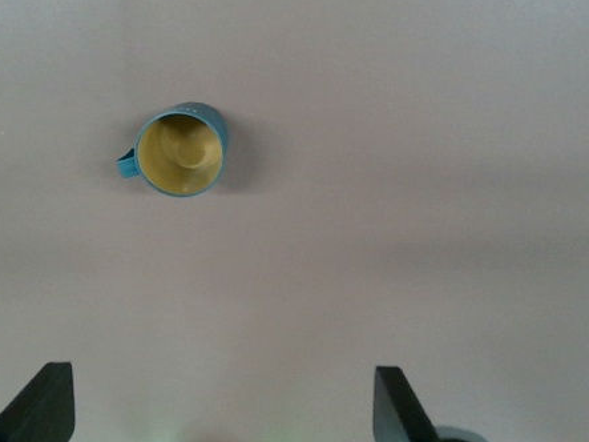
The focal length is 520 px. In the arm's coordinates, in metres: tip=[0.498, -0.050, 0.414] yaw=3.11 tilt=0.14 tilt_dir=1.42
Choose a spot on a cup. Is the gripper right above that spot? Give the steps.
Cup: at (177, 155)
Going straight down, the gripper lands at: (254, 147)
Error right in the picture ≈ -0.085 m
Error up in the picture ≈ -0.008 m
Picture right, in the arm's axes = (cos(yaw), sin(yaw)) = (cos(3.11), sin(3.11)) = (-1.000, 0.032)
Picture up, in the arm's axes = (-sin(yaw), cos(yaw)) = (-0.032, -1.000)
Move = error right × picture right + error up × picture up = -0.085 × (-1.000, 0.032) + (-0.008) × (-0.032, -1.000) = (0.085, 0.005) m
New position = tip + move = (0.498, -0.050) + (0.085, 0.005) = (0.583, -0.045) m
Length of the move = √(0.085² + 0.005²) = 0.085 m
Lined up (within 0.02 m)? 0.085 ≥ 0.02, so no
